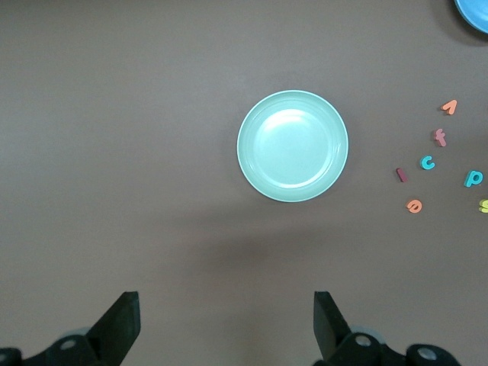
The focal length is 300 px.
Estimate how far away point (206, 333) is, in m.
0.61
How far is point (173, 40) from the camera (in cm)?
52.4
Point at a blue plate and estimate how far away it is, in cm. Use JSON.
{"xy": [292, 140], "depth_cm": 54.1}
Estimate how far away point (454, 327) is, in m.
0.60
